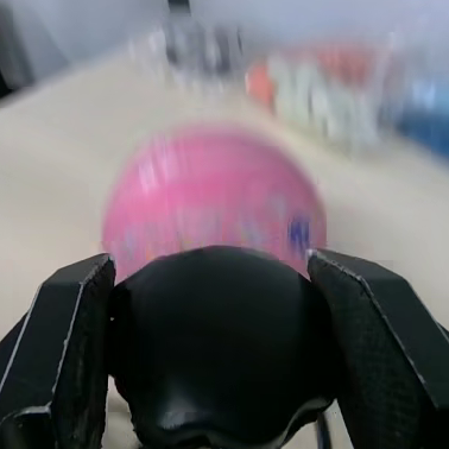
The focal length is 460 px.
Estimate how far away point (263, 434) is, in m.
0.070
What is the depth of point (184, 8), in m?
1.015
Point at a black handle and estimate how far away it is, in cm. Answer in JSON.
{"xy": [219, 354], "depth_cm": 7.5}
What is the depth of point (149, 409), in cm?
7.3
